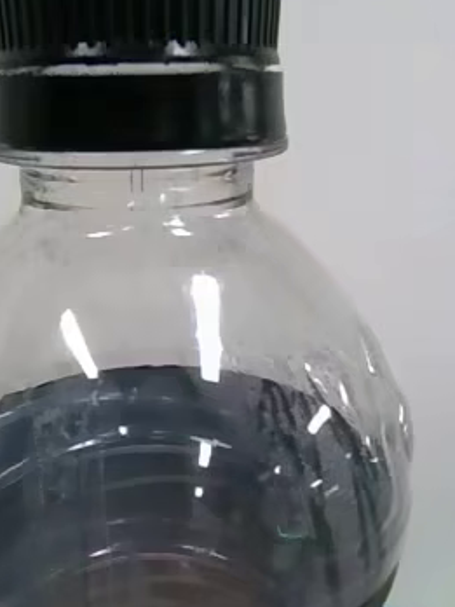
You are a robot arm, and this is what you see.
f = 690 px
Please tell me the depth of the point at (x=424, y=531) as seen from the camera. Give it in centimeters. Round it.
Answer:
~51 cm
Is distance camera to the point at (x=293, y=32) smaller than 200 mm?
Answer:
No
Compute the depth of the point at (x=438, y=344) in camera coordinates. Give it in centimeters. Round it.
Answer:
~50 cm
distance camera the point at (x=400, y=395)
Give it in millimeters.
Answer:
~480 mm
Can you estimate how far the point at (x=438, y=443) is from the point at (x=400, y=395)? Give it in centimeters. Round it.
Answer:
~6 cm
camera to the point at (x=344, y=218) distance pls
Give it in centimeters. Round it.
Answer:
~47 cm
